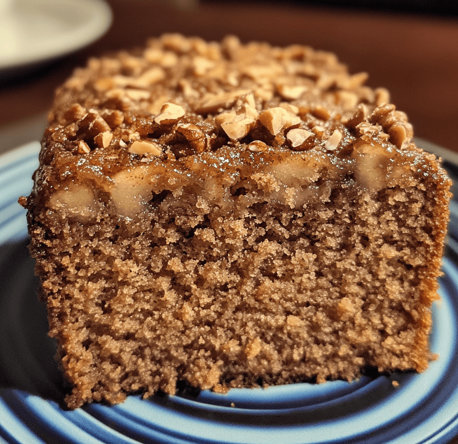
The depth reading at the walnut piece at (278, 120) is 17 centimeters.
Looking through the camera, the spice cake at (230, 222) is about 17 centimeters away.
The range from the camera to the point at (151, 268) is 18 centimeters.
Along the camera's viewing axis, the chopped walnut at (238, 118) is 17 centimeters out.
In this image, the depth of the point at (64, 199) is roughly 16 centimeters.
